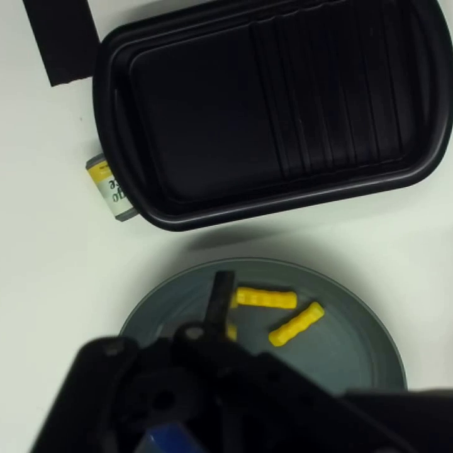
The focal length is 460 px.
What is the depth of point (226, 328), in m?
0.127
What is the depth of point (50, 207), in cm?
39.6
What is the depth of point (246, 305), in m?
0.399
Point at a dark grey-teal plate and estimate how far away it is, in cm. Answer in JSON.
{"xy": [345, 354], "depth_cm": 40.4}
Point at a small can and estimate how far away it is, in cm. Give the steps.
Position in the image: (124, 211)
Opposite edges: (92, 158), (128, 219)
Size in pixels = √((128 - 92)² + (219 - 158)²) = 71 px
Actual size ≈ 5.4 cm
Distance from the camera = focal length × actual size / size in pixels = 460 × 5.4 / 71 = 35.0 cm
